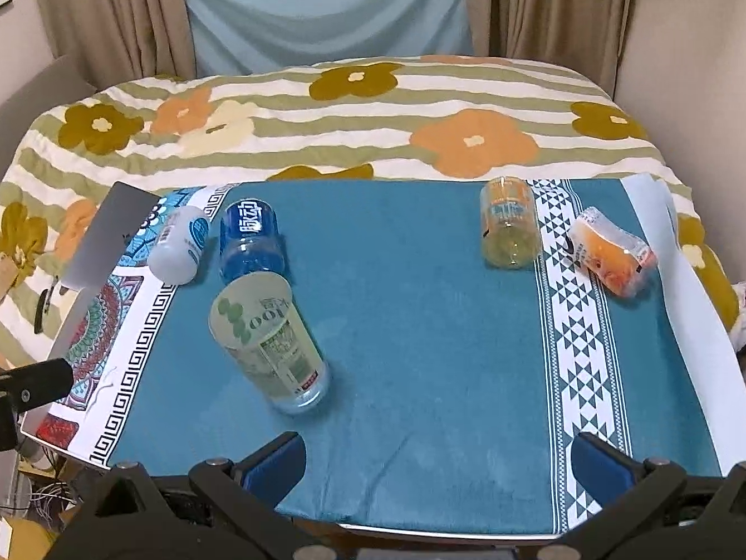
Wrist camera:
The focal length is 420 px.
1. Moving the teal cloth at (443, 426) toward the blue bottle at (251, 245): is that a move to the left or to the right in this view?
Left.
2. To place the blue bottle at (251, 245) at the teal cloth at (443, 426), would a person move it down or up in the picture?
Down.
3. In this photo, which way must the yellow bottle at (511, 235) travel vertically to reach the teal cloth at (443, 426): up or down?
Down.
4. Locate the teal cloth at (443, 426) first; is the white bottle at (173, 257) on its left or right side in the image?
Left.
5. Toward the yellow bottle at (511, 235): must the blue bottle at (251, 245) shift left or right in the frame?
Right.
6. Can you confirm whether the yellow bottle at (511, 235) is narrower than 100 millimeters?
Yes.
